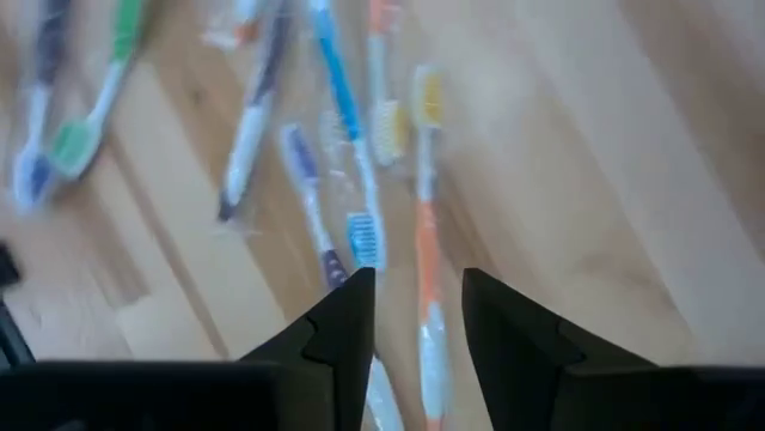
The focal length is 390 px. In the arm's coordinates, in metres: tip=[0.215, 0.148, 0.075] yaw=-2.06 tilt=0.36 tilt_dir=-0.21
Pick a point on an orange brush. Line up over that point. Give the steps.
Orange brush: pixel (424, 228)
Spot straight below the gripper: (421, 251)
Gap right in the picture ~ 0.001 m
Gap up in the picture ~ 0.012 m
Picture right, in the arm's axes = (cos(yaw), sin(yaw)) = (cos(-2.06), sin(-2.06)) = (-0.470, -0.883)
Picture up, in the arm's axes = (-sin(yaw), cos(yaw)) = (0.883, -0.470)
Move = gap right * picture right + gap up * picture up = 0.001 * (-0.470, -0.883) + 0.012 * (0.883, -0.470) = (0.010, -0.007) m
Target = tip + move = (0.215, 0.148) + (0.010, -0.007) = (0.225, 0.141) m
Distance to move = sqrt(0.010**2 + (-0.007)**2) = 0.012 m
Lined up already (within 0.02 m)? 0.012 < 0.02, so yes
